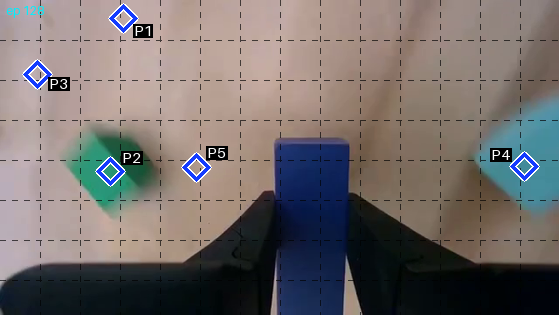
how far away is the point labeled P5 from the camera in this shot approx. 6.2 inches
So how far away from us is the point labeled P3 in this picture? approx. 6.6 inches
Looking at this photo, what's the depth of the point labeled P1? approx. 5.8 inches
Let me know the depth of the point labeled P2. approx. 5.8 inches
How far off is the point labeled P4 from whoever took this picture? approx. 4.1 inches
